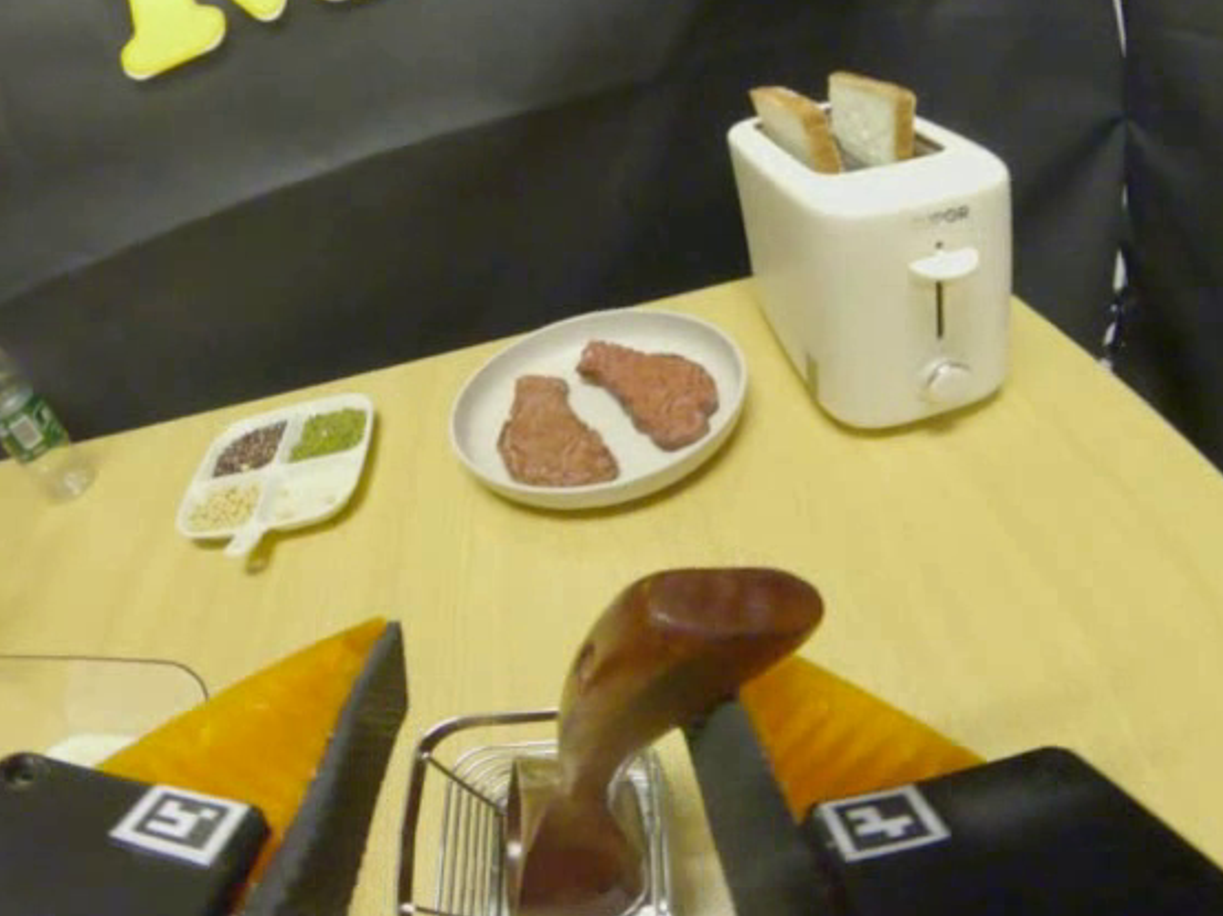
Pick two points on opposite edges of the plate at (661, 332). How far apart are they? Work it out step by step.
Physical span ≈ 20.0 cm
Edge pixels: (455, 451), (745, 368)
Apparent span = sqrt((745 - 455)^2 + (451 - 368)^2) = 302 px
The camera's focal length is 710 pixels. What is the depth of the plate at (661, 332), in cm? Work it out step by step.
Distance from the camera = focal length * physical span / apparent span = 710 * 20.0 / 302 = 47.0 cm
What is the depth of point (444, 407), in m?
0.547
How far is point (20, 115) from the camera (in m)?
0.568
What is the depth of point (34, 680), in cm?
35.9
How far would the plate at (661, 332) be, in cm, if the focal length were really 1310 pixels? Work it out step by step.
Distance from the camera = focal length * physical span / apparent span = 1310 * 20.0 / 302 = 86.8 cm
